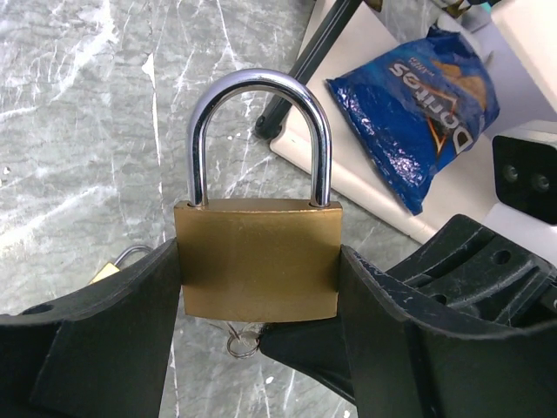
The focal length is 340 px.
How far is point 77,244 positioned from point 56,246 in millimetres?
13

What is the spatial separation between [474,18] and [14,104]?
76.0 centimetres

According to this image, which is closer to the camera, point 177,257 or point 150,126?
point 177,257

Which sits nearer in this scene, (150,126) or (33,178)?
(33,178)

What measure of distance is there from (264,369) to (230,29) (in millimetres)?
334

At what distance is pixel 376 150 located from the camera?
1.221 ft

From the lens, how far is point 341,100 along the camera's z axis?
14.34 inches

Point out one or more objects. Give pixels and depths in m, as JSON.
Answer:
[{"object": "large brass padlock", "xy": [257, 261], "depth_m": 0.134}]

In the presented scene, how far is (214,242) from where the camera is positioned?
0.133 m

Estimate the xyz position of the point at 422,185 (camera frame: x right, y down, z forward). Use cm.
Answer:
(16.3, -2.8, 38.1)

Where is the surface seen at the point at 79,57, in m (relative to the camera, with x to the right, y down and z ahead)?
(-0.153, -0.119, 0.261)

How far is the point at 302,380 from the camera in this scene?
0.327 metres

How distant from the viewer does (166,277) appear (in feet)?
0.379

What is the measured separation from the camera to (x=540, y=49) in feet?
0.597

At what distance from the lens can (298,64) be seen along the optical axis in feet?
1.009

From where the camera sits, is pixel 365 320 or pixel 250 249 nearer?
pixel 365 320

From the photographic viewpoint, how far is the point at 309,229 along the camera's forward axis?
132 millimetres

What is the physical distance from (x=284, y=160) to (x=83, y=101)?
0.614 feet
